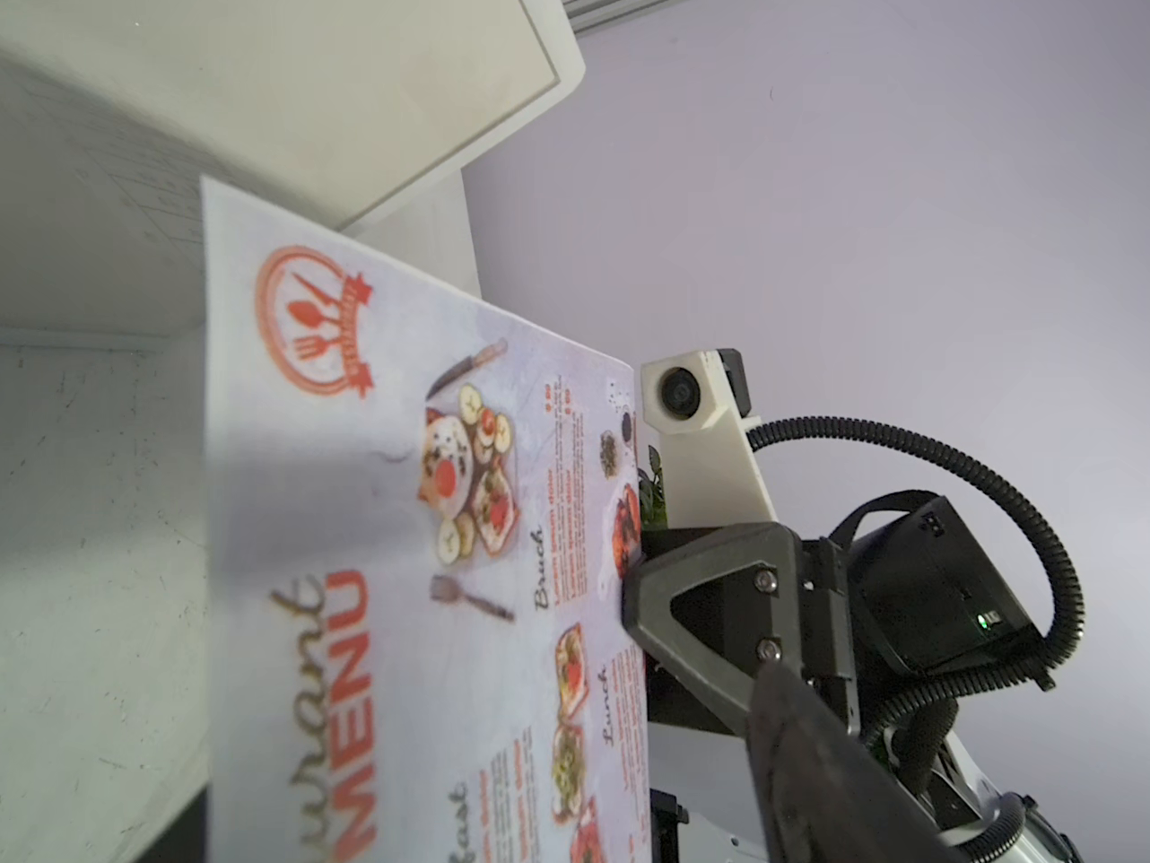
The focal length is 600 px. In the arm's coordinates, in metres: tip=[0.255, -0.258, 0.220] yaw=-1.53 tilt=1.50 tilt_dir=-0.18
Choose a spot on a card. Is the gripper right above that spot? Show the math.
Card: at (421, 570)
Spot straight below the gripper: (471, 709)
Offset right in the image: about -0.023 m
Offset up in the image: about 0.010 m
Image right, in the arm's axes = (cos(yaw), sin(yaw)) = (cos(-1.53), sin(-1.53)) = (0.041, -0.999)
Image up, in the arm's axes = (-sin(yaw), cos(yaw)) = (0.999, 0.041)
Move = offset right * image right + offset up * image up = -0.023 * (0.041, -0.999) + 0.010 * (0.999, 0.041) = (0.009, 0.023) m
Target = tip + move = (0.255, -0.258) + (0.009, 0.023) = (0.264, -0.235) m
Distance to move = sqrt(0.009^2 + 0.023^2) = 0.025 m
Lined up (within 0.02 m)? 0.025 >= 0.02, so no
